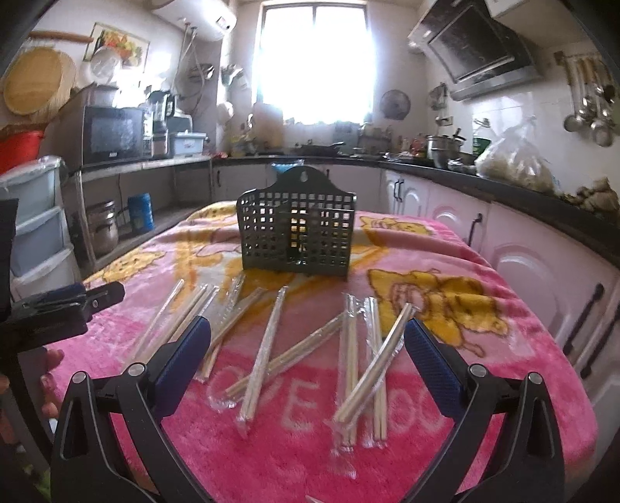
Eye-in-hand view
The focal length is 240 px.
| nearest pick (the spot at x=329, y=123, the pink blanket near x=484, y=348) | the pink blanket near x=484, y=348 |
